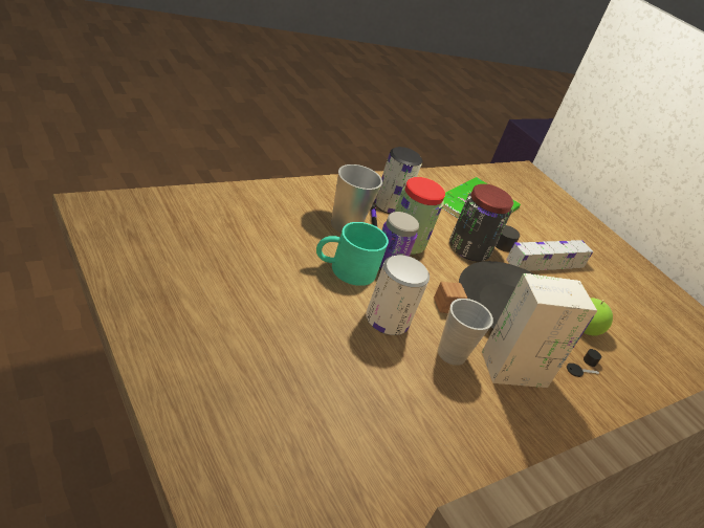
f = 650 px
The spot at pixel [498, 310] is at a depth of 114.5 cm.
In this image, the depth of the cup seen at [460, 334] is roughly 96.8 cm.
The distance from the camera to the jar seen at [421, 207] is 114.9 cm.
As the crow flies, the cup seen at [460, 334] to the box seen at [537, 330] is 11.2 cm.
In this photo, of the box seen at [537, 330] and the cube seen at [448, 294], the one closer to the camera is the box.
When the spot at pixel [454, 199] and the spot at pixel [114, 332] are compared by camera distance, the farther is the spot at pixel [454, 199].
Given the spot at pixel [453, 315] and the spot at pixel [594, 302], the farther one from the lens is the spot at pixel [594, 302].
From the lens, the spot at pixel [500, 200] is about 119.9 cm away.
